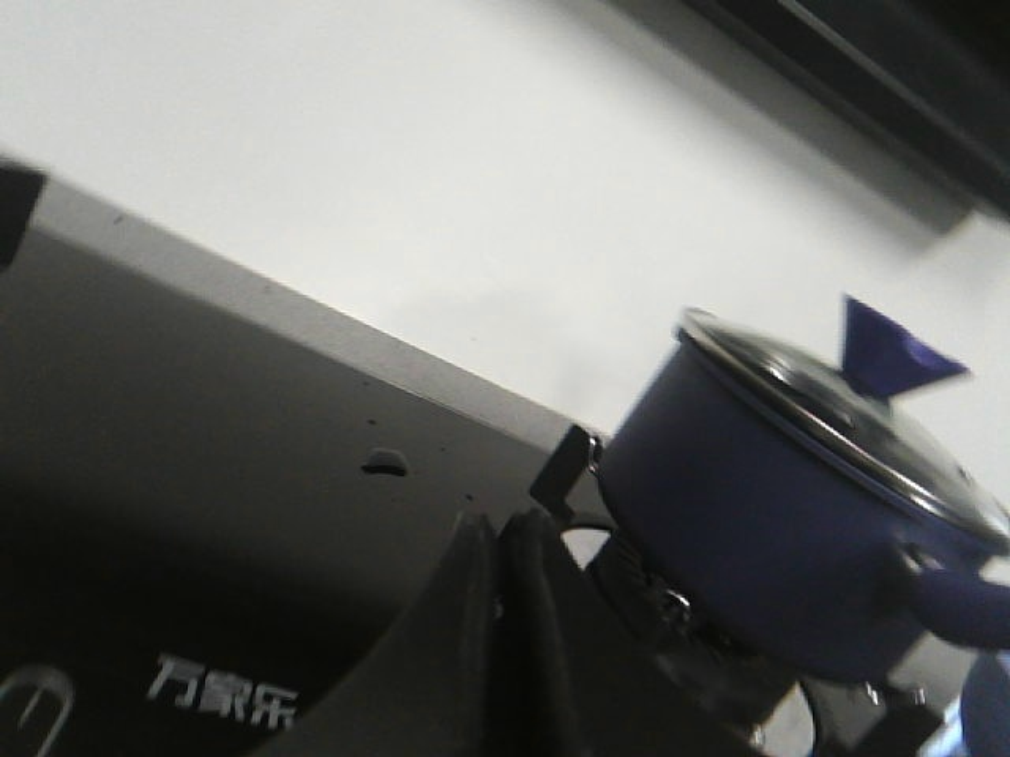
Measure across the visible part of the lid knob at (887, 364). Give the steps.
Actual size ≈ 3.3 cm
Opposite edges: (868, 394), (908, 332)
Size in the image = √((908 − 868)² + (394 − 332)²) = 74 px
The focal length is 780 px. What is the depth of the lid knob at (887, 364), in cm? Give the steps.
Distance from the camera = focal length × actual size / size in the image = 780 × 3.3 / 74 = 34.8 cm
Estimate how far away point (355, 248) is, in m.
0.561
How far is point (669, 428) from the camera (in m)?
0.327
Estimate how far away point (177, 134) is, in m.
0.514
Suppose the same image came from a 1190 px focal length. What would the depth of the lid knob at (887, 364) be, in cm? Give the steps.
Distance from the camera = focal length × actual size / size in the image = 1190 × 3.3 / 74 = 53.1 cm
